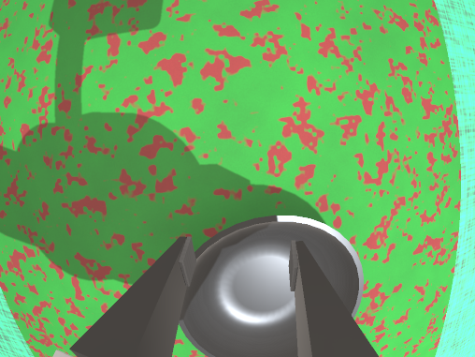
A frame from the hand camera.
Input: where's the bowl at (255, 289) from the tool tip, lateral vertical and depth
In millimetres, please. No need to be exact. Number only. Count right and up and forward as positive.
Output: [4, -52, 19]
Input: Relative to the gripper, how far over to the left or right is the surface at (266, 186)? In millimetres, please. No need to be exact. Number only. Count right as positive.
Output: 10
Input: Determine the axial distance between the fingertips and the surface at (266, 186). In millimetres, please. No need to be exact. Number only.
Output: 48
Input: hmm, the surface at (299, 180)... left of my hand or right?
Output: right
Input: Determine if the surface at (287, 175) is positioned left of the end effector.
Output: no
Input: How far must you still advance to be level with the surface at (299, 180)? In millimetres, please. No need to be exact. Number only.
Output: 52
